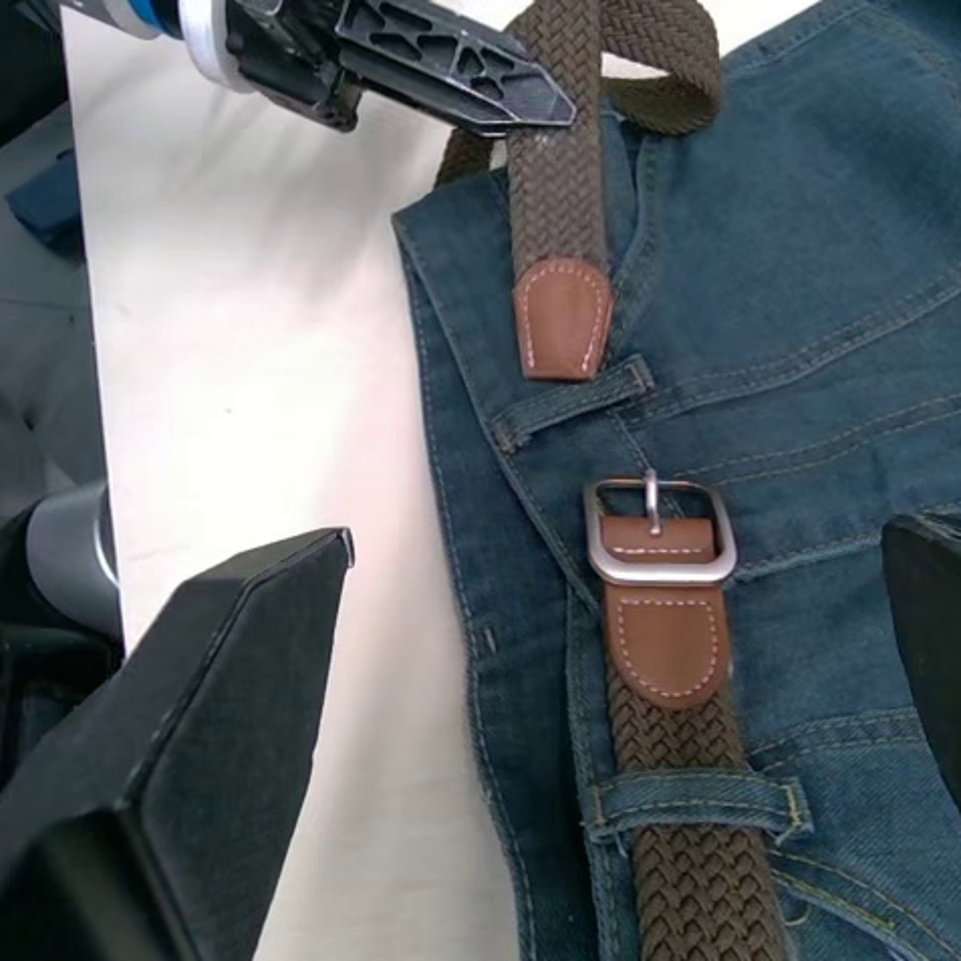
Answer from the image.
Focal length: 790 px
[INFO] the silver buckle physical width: 3.9 cm.
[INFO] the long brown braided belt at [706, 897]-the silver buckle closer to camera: The long brown braided belt.
